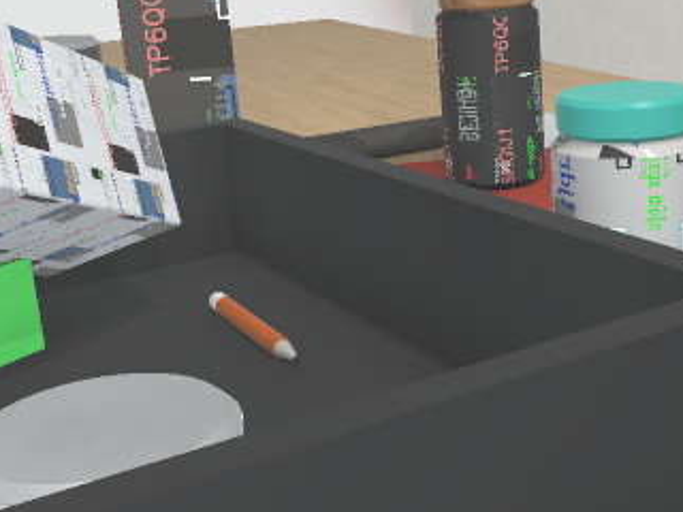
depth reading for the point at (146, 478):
24 cm
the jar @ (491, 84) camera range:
72 cm
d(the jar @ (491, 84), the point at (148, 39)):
21 cm
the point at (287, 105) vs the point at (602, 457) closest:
the point at (602, 457)
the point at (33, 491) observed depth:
32 cm
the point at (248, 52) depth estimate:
166 cm
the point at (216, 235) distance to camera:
65 cm
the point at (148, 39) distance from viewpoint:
66 cm
